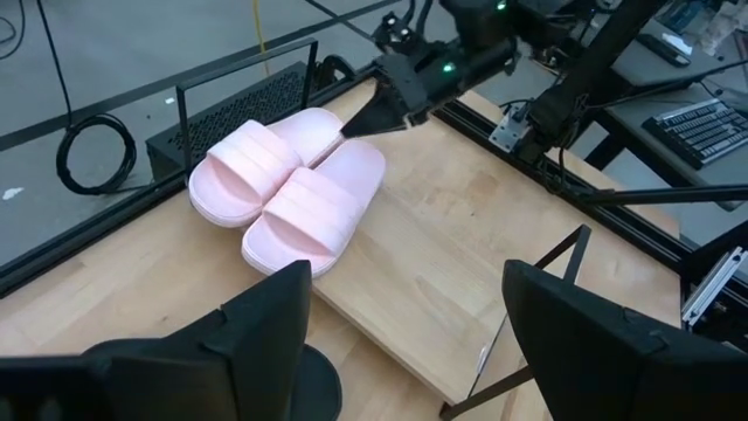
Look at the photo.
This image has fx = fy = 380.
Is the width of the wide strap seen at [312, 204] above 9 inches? No.
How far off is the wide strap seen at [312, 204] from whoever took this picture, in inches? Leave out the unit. 16.9
